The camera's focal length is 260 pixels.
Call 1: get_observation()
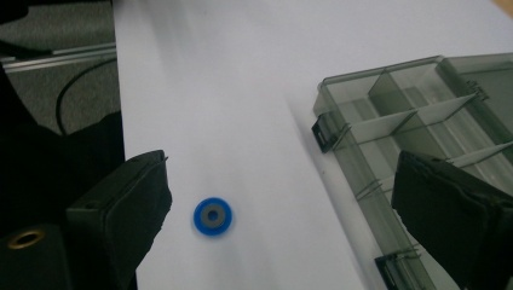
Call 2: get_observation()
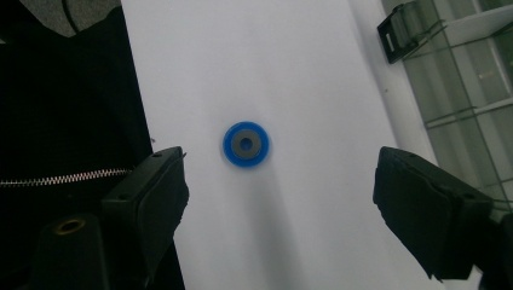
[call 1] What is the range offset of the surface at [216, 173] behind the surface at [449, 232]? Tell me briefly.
15.2 cm behind.
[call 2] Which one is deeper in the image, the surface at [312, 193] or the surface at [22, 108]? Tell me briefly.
the surface at [22, 108]
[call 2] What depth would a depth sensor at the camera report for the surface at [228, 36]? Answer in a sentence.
It's about 18.1 cm away.
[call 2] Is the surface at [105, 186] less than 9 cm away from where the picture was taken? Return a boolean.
false
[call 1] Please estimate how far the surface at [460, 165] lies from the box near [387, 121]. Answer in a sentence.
It's about 7.8 cm.
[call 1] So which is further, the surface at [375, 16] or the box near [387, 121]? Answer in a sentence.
The surface at [375, 16] lies farther out.
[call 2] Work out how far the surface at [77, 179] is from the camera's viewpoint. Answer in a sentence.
It's about 19.8 cm away.
